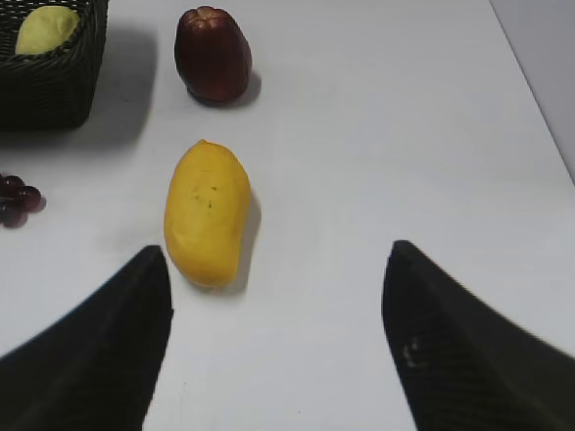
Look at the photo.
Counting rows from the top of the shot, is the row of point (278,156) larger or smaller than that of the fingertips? smaller
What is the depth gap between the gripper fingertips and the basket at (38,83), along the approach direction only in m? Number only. 0.251
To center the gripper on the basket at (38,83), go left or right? left
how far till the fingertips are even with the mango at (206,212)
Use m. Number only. 0.171
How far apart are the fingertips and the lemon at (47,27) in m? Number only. 0.382
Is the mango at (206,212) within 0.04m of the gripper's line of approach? no
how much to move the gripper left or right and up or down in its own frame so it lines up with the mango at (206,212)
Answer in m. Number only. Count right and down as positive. [-0.044, 0.068]
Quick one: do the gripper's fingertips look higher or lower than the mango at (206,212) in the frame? lower
